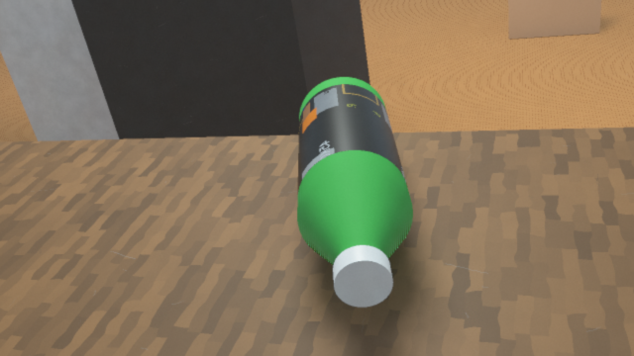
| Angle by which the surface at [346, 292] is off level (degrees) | 90 |
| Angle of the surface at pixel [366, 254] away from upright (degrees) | 76 |
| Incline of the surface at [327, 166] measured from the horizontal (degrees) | 20 |
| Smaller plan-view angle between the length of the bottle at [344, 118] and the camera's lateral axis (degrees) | 89 |
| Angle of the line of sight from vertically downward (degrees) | 61 |
